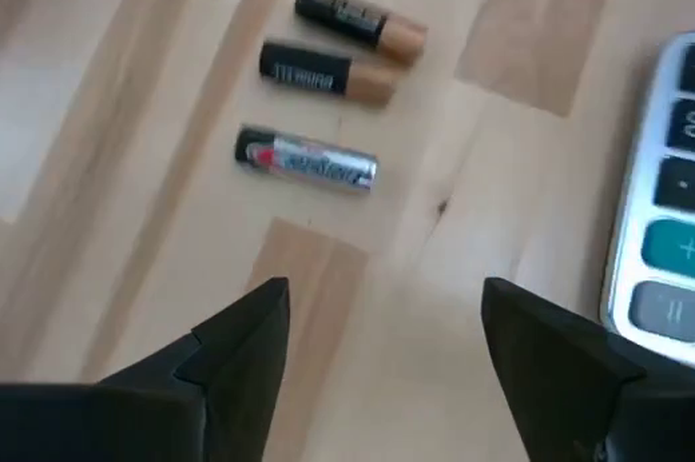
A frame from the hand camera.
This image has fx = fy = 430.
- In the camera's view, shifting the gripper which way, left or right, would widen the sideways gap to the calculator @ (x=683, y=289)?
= left
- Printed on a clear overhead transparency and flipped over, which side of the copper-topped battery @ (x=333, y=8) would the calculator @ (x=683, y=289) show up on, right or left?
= left
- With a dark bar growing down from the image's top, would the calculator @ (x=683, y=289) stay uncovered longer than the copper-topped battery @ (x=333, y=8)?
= yes
